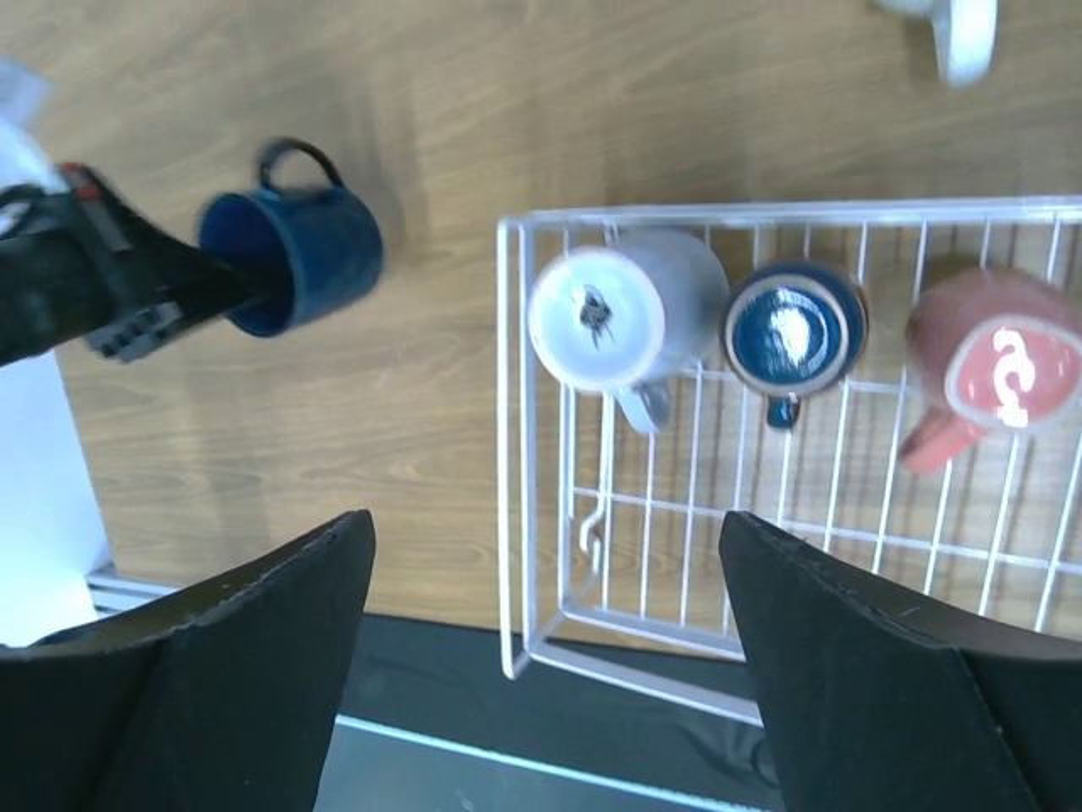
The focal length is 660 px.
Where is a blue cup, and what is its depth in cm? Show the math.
Pixel: (310, 244)
Endpoints: (257, 178), (324, 313)
Span in the image = sqrt((324 - 257)**2 + (313 - 178)**2) = 151 px
Actual span ~ 8.6 cm
Depth = focal length * actual span / span in the image = 660 * 8.6 / 151 = 37.6 cm
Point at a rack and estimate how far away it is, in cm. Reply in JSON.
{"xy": [611, 511], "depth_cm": 47.6}
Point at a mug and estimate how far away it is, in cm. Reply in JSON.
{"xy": [621, 313], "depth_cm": 29.4}
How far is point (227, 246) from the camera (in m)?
0.412
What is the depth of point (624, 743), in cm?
52.0
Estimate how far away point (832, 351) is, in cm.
26.9
